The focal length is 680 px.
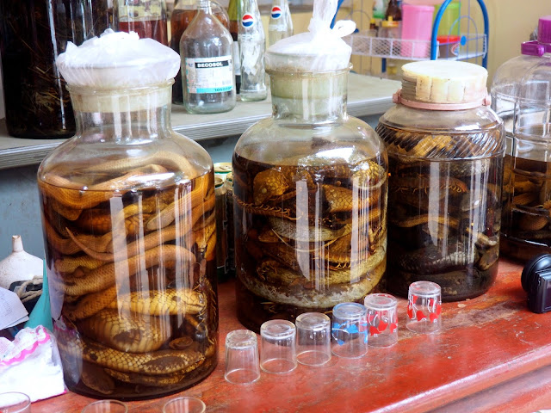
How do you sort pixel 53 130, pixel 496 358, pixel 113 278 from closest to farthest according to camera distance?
pixel 113 278
pixel 496 358
pixel 53 130

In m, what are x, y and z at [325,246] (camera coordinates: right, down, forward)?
(0.06, 0.05, 0.79)

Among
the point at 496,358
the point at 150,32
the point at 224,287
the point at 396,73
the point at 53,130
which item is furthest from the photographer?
the point at 396,73

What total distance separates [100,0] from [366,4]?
2.83 m

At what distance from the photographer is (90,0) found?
124 centimetres

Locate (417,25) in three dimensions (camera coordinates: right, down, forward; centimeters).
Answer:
(61, -78, 294)

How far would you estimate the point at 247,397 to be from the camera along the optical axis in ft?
2.38

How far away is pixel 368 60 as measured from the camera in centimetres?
395

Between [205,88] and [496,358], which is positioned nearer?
[496,358]

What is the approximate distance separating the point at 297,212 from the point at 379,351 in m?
0.20

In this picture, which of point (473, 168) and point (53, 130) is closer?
point (473, 168)

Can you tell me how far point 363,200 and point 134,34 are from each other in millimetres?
318

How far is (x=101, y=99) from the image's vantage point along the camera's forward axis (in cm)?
66

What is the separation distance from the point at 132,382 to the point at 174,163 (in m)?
0.23

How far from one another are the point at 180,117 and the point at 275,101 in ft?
2.46

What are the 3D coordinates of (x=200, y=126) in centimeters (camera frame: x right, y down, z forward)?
(-16, -17, 144)

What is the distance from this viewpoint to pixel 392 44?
295 cm

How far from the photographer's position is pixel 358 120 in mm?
837

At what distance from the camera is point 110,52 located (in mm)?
648

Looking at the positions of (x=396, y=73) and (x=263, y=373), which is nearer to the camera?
(x=263, y=373)

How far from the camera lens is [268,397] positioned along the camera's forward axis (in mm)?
725

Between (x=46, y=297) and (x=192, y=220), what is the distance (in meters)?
0.26

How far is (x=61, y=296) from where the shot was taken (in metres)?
0.70
